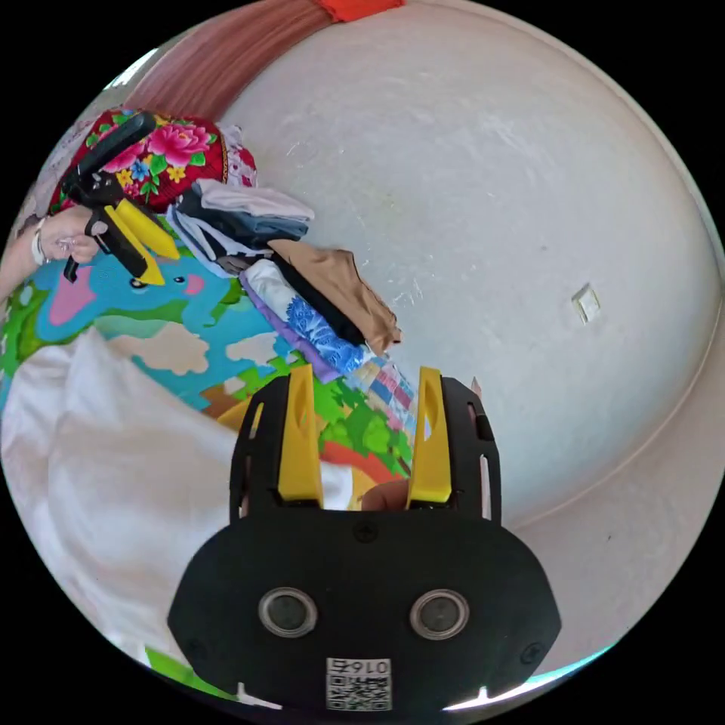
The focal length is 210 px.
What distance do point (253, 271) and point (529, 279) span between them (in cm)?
101.4

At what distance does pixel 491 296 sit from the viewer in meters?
0.766

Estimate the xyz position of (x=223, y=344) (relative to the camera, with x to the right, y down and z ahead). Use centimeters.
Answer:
(-33.6, -5.8, 43.9)

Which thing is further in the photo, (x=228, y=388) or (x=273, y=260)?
(x=273, y=260)

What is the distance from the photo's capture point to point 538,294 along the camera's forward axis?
0.688 m

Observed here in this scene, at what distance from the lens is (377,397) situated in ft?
2.431

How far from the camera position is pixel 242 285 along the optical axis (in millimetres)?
562

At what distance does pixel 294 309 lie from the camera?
0.514 meters

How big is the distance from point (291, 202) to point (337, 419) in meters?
0.752

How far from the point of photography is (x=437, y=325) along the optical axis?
0.888m

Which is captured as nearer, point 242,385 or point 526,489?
point 242,385

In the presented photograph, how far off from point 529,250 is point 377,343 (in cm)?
76.3

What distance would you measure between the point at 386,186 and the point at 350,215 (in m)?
0.203

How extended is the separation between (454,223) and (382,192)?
327 mm

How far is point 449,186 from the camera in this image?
0.631 metres

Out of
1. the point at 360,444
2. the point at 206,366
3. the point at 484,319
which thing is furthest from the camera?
the point at 484,319

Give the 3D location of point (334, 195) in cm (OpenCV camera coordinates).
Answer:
(-13.8, -78.4, 77.0)

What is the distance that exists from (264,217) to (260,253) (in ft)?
0.375

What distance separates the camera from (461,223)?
684 mm

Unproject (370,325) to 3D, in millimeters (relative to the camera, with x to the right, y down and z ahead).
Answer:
(13, -115, 558)

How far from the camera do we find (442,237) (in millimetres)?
732

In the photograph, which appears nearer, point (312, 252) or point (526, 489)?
point (312, 252)

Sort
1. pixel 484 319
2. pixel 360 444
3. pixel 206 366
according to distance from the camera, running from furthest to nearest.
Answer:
pixel 484 319 > pixel 360 444 > pixel 206 366
